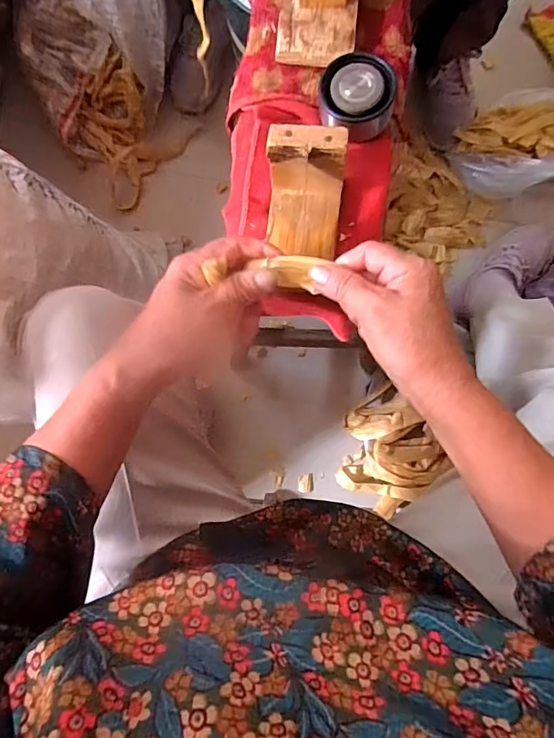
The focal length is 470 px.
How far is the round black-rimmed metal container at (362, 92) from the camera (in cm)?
40.7
